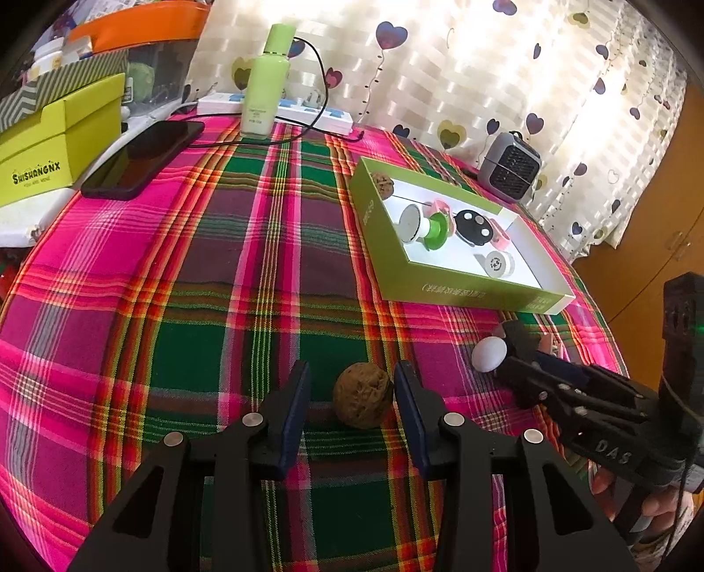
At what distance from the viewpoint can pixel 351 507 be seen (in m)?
0.093

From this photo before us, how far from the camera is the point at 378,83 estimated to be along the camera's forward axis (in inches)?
16.59

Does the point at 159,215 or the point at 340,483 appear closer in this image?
the point at 340,483

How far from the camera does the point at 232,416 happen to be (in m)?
0.101

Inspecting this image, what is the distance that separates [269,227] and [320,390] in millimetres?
120

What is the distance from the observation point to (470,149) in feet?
1.821

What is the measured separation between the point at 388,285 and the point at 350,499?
0.398 feet

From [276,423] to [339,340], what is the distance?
0.073 meters

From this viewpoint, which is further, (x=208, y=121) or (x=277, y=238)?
(x=208, y=121)

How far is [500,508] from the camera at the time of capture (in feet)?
0.343

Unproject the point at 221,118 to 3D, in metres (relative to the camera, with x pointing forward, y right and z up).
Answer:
(0.307, -0.197, 0.273)

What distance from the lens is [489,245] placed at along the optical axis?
289 mm

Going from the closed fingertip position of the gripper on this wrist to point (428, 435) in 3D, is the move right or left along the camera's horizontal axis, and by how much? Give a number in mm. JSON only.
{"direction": "right", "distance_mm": 23}

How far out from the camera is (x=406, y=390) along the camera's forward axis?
0.093 metres

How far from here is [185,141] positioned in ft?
0.701

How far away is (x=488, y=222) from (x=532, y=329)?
12.5cm

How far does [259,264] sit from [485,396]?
0.166m

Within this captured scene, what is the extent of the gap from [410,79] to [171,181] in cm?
50.5

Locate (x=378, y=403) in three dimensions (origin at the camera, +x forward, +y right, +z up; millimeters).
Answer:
(108, 11, -44)

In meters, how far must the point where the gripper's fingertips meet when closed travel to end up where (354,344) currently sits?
0.019

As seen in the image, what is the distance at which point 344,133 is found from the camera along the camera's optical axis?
375 mm

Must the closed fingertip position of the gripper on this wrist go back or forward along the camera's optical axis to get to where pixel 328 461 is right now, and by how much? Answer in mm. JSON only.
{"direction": "back", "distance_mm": 27}

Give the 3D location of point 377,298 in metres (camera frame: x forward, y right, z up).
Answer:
(0.174, 0.016, 0.001)

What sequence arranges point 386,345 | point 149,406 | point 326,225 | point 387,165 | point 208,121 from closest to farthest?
point 149,406
point 386,345
point 326,225
point 387,165
point 208,121

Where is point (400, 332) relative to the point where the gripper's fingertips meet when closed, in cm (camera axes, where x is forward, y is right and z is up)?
(3.1, 3.0, 1.4)

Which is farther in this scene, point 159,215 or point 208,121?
point 208,121

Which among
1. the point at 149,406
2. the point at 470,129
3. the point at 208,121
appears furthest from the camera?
the point at 470,129
